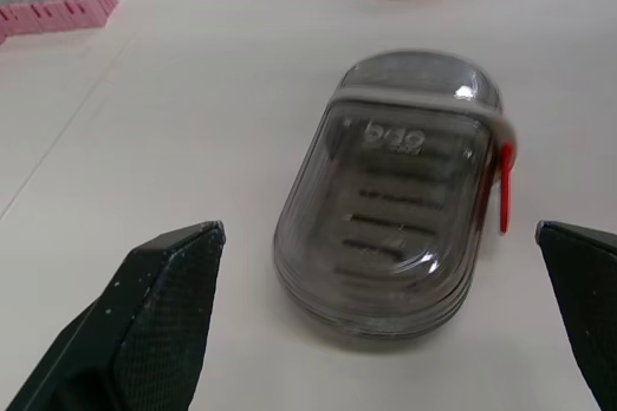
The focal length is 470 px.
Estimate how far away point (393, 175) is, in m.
0.158
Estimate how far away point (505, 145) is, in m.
0.164
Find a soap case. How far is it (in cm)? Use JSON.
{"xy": [394, 194], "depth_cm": 15.5}
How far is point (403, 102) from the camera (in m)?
0.169
